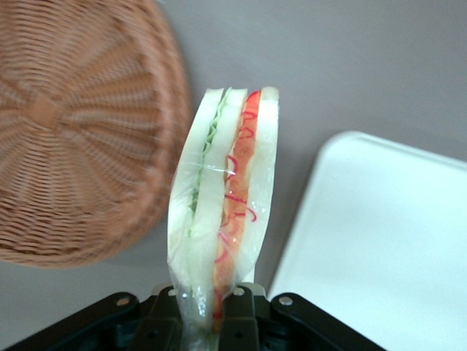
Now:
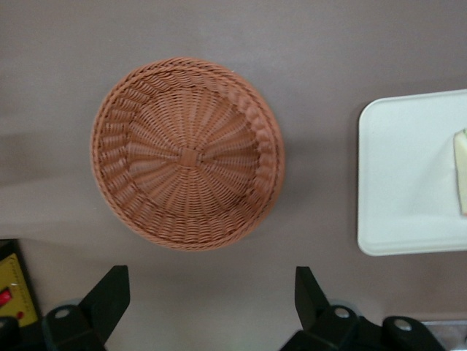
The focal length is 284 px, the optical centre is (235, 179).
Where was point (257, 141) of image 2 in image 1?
[158, 126]
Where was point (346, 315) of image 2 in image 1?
on the gripper
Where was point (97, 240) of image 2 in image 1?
out of view
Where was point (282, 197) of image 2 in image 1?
hidden
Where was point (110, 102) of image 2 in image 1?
out of view
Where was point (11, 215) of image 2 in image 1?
out of view
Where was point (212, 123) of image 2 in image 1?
[96, 71]
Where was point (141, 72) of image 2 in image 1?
out of view
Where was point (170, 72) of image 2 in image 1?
out of view
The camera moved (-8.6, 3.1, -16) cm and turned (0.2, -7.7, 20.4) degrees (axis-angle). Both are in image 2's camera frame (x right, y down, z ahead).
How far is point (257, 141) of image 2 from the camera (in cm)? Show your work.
Match in image 1: (158, 126)
Lens distortion: small
With the camera's turn undone = (158, 126) rotated by (-0.2, 7.7, -20.4) degrees = (184, 151)
Parallax in x = 184 − 257 = -73 px
Pixels from centre = 184 − 235 = -51 px
Depth = (focal length × move right − pixels from centre × move ahead) / parallax = (284 × (-8.6) − (-51) × (-16)) / (-73) = (-2442.4 − 816) / (-73) = -3258.4 / (-73) = 44.6 cm
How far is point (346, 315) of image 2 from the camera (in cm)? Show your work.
Match in image 1: it moves with the camera, so can't triangulate
Depth by eye ≈ 10.1 cm
